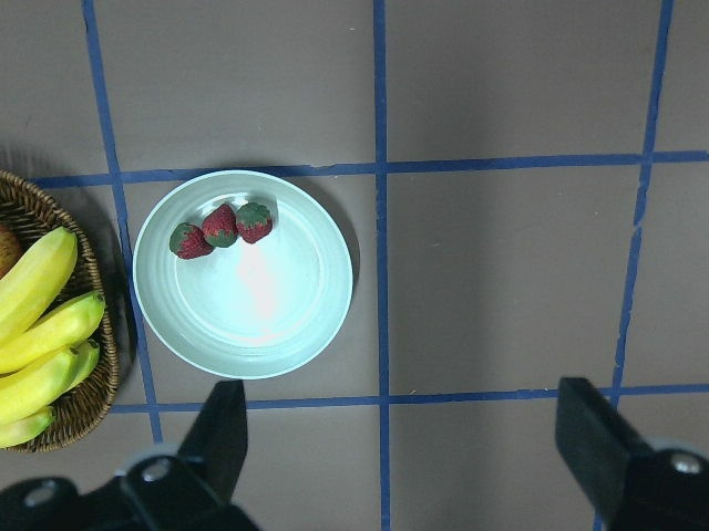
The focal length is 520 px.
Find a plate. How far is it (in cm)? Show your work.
Location: (256, 321)
Opposite edges: (133, 274), (352, 274)
Size in the image = 352 − 133 = 219 px
Actual size ≈ 19.8 cm
Distance = focal length × actual size / size in the image = 520 × 19.8 / 219 = 47.0 cm
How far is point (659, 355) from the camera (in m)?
0.523
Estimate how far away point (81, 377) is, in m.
0.466
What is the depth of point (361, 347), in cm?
51.7
